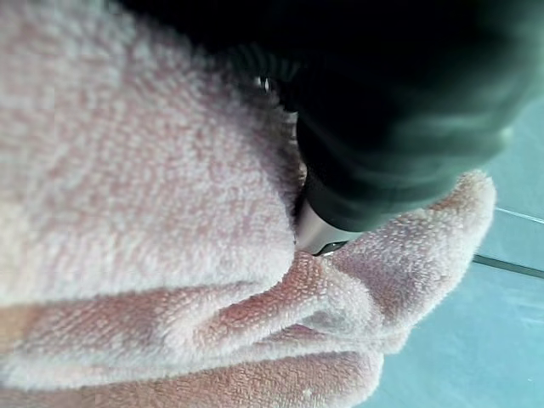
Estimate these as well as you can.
Along the camera's viewing axis, the spot at <268, 90> is 8.6cm out.
The depth of the spot at <417, 164> is 5.7cm.
From the look of it, the spot at <291, 107> is 8.1cm from the camera.
From the look of it, the spot at <147, 36> is 7.5cm from the camera.
The spot at <246, 59> has a depth from the camera of 7.5cm.
Looking through the camera, the spot at <18, 226> is about 8.3cm away.
The distance between the lens and the spot at <401, 127> is 5.0cm.
